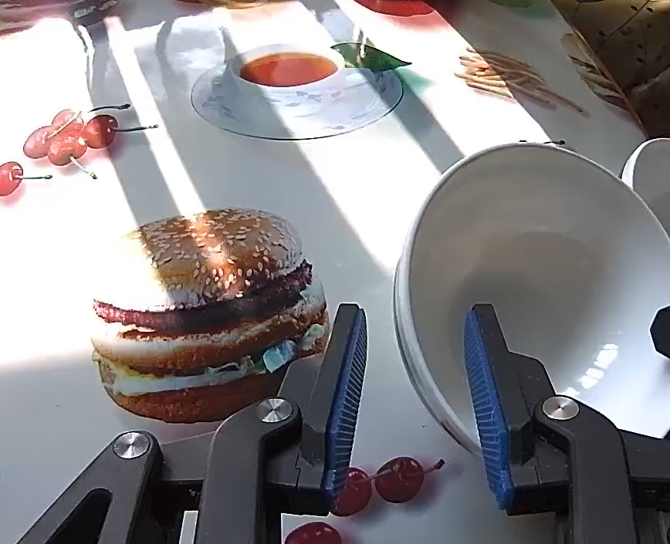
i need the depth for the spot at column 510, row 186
Roughly 5.8 inches from the viewpoint.
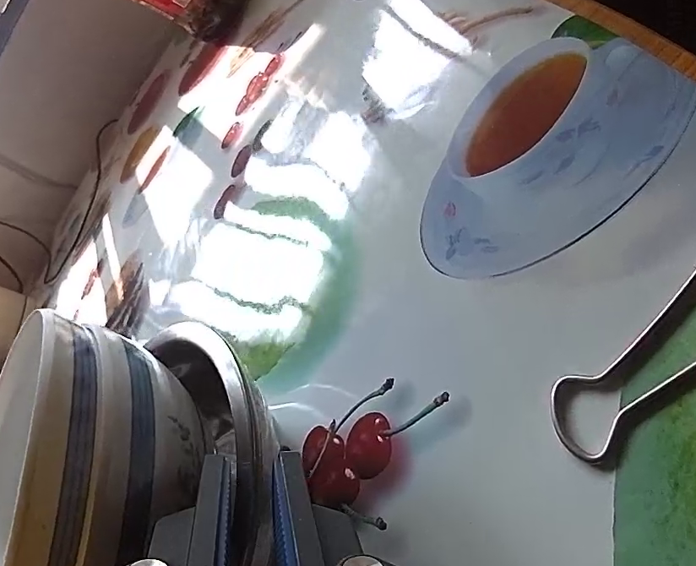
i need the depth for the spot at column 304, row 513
Roughly 3.7 inches from the viewpoint.
